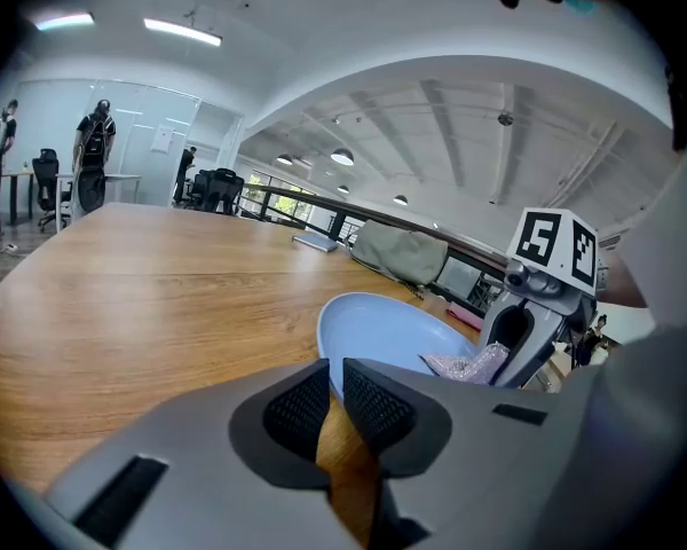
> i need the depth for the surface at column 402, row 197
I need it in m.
5.04 metres.
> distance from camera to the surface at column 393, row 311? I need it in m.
0.28 metres.
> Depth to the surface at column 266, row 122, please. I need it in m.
2.09 metres.
